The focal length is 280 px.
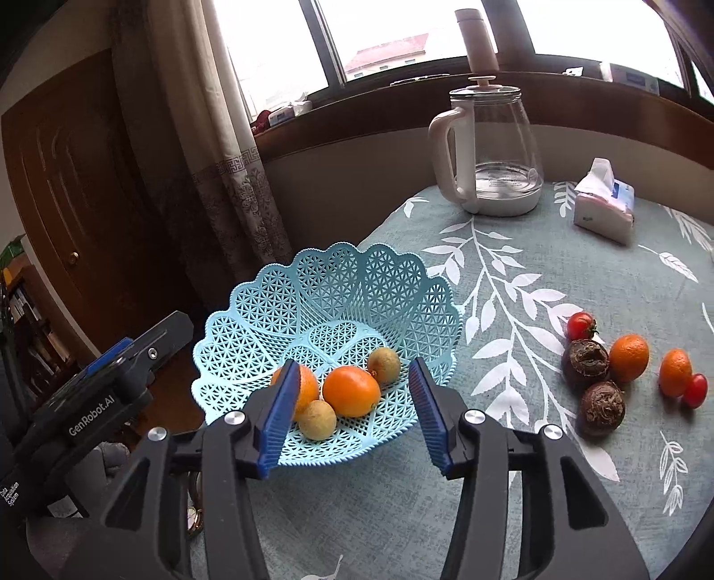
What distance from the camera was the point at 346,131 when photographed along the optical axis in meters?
0.638

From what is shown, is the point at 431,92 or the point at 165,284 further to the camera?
the point at 165,284

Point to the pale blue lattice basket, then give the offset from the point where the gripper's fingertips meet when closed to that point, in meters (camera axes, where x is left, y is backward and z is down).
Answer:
(330, 304), offset (0.026, -0.156, -0.027)

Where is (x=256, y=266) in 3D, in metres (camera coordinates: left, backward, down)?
(0.409, -1.084, -0.116)

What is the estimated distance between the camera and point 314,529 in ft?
0.426

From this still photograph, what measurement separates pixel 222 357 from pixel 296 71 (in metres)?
0.942

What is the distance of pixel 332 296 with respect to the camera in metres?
0.287

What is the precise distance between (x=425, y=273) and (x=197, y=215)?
1.217m

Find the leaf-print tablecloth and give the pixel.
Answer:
(546,405)

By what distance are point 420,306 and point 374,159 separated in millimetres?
556

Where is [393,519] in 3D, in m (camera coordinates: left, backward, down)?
(-0.024, -0.126, 0.139)

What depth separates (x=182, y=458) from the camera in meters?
0.058

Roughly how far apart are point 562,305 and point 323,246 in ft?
2.784

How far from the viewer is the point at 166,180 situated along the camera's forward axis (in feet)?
3.298

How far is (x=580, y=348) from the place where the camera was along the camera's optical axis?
15.3cm

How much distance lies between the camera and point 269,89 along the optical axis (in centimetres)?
78.5

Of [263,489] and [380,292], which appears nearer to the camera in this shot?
[263,489]

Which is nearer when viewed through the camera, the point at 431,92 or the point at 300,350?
the point at 300,350

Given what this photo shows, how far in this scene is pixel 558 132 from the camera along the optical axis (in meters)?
0.363
